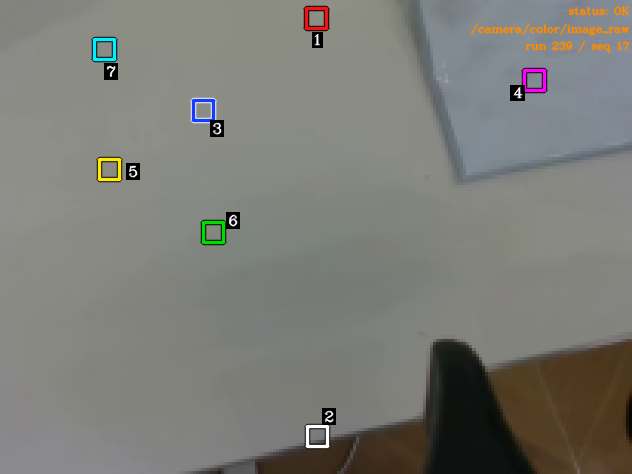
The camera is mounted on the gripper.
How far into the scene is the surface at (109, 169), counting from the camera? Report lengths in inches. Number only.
22.4
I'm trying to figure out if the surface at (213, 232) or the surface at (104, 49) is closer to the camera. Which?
surface at (213, 232)
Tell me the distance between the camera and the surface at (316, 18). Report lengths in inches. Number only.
24.8
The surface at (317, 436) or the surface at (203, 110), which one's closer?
surface at (317, 436)
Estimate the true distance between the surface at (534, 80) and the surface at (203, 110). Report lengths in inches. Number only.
12.5
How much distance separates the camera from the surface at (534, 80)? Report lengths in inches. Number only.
22.6
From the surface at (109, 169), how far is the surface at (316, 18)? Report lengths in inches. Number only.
10.2
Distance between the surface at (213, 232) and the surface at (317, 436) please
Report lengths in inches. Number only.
7.7
